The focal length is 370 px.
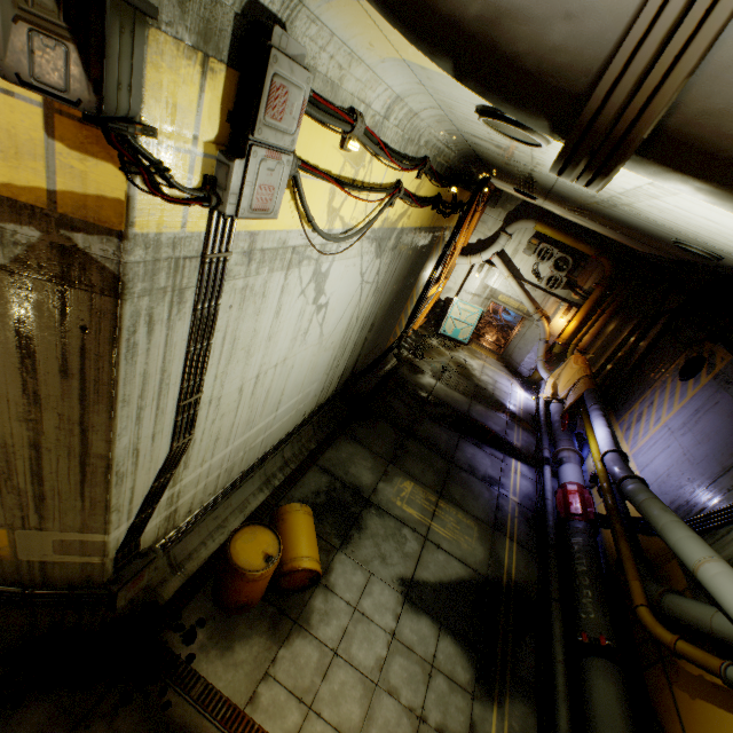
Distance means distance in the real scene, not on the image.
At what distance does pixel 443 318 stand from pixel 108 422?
18.3m

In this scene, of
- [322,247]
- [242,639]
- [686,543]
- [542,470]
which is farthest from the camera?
[542,470]

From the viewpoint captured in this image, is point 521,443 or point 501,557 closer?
point 501,557

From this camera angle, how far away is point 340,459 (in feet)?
29.7

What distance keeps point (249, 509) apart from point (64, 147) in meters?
6.38

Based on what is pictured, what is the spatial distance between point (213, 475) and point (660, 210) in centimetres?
727

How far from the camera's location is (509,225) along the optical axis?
16750 millimetres

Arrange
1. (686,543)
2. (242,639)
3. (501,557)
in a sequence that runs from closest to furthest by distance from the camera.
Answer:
(242,639) → (686,543) → (501,557)

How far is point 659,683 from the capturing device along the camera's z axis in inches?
256

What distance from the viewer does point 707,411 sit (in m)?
9.04

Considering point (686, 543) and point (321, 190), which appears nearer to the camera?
point (321, 190)

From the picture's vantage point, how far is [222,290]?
341 centimetres

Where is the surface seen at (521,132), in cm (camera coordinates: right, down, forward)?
(159, -240, 376)

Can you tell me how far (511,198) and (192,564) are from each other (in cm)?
1816

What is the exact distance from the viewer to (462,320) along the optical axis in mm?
18703

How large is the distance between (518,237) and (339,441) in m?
13.7

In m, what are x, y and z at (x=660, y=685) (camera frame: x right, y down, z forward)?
(5.18, 5.62, 6.46)

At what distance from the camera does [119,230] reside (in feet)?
7.66

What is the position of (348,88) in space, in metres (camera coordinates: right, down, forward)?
(-0.17, -2.69, 3.54)

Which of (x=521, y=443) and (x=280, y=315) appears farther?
(x=521, y=443)

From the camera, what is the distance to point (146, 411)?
341 centimetres

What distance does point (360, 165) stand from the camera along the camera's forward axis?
455 cm

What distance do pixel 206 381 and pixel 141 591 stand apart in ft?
11.6
